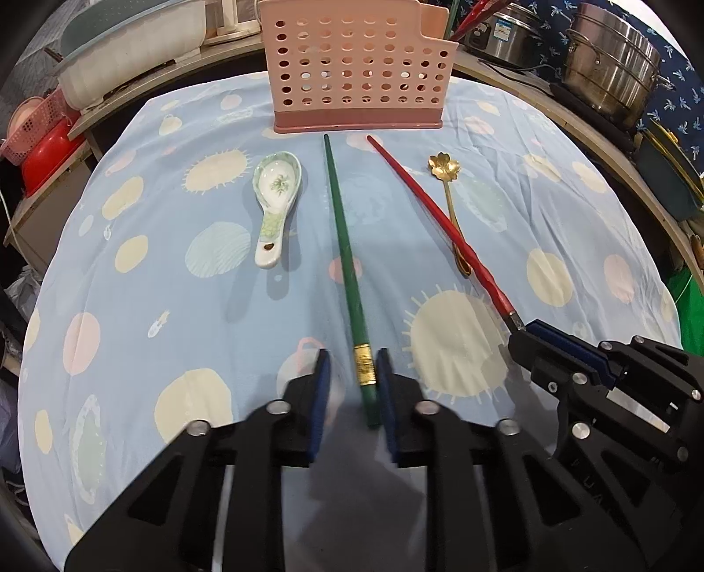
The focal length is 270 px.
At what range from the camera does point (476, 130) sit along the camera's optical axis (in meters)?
0.262

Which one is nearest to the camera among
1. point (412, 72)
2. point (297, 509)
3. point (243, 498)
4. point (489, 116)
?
point (243, 498)

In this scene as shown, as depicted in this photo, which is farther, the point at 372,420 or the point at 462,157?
the point at 462,157

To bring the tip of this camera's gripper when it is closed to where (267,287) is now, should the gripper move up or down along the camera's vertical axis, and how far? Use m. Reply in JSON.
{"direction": "up", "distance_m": 0.034}

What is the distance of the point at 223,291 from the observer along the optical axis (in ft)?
0.480

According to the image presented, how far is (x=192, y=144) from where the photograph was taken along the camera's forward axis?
0.756 ft

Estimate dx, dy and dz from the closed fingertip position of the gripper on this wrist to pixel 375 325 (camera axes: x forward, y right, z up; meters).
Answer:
(0.008, 0.012, 0.014)

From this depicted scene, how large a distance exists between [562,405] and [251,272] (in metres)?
0.174

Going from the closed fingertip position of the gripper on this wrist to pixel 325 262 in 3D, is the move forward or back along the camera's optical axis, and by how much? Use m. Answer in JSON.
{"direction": "forward", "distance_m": 0.028}

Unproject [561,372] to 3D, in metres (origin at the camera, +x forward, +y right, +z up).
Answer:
(0.087, 0.091, -0.038)

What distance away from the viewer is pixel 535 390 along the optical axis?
0.120 meters

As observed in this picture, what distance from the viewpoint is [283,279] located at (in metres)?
0.152

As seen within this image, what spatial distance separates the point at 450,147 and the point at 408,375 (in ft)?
0.736

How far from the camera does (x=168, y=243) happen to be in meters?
0.163

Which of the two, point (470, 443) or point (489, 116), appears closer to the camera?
point (470, 443)

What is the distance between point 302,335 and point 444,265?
0.309ft

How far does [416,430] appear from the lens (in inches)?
2.86

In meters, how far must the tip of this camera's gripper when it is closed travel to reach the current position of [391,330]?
0.025

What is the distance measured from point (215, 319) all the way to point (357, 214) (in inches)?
4.40

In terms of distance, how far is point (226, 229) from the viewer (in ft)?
0.563

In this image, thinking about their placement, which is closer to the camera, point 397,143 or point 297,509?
point 297,509

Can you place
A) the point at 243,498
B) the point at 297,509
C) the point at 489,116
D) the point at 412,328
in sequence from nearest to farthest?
the point at 243,498, the point at 297,509, the point at 412,328, the point at 489,116

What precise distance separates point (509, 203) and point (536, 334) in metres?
0.130

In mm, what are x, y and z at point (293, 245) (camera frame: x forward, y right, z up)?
(164, -36, 25)

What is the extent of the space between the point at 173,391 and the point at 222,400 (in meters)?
0.031

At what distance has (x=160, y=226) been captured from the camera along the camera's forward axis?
0.171 metres

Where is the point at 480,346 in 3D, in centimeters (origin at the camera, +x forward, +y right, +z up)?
(13.4, 7.0, -3.4)
